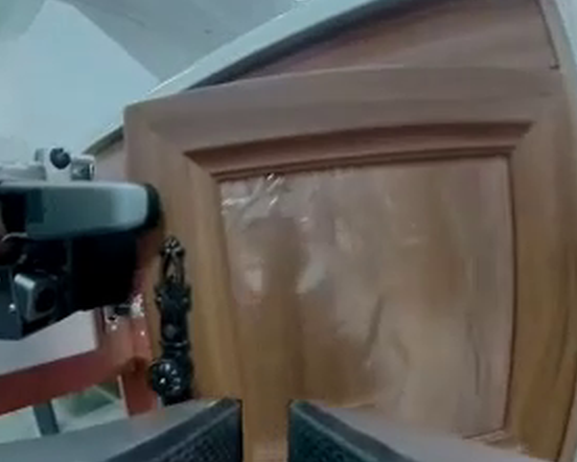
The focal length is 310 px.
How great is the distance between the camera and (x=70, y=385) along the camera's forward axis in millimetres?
359

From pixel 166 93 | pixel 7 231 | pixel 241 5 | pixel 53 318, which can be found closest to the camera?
pixel 7 231

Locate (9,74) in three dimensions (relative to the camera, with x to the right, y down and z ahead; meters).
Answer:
(-2.650, -1.561, 2.228)

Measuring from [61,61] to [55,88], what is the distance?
414 mm

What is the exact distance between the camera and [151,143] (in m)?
0.170

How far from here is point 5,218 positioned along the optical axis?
155 millimetres

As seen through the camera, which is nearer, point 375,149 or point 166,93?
point 375,149

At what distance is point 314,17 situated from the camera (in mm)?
238

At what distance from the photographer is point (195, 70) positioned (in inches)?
12.20

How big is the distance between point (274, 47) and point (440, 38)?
0.460 feet

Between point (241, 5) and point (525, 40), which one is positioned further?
point (241, 5)

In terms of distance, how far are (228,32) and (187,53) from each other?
1199 millimetres

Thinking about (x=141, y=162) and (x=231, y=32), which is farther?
(x=231, y=32)

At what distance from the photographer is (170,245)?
0.550ft

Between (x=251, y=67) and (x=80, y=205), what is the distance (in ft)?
0.729

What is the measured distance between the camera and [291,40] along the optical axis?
0.850 ft

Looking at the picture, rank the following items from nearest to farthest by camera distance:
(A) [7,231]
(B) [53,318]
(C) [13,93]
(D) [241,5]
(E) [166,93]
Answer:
(A) [7,231]
(B) [53,318]
(E) [166,93]
(C) [13,93]
(D) [241,5]

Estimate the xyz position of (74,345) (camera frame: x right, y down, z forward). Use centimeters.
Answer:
(-30.7, 16.4, 37.9)

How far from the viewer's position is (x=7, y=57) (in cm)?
216.9

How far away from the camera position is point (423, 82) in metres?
0.167

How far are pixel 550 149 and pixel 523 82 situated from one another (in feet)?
0.152

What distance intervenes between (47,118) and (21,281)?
3731mm

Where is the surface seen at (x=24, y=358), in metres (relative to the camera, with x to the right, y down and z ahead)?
(-0.340, 0.163, 0.311)
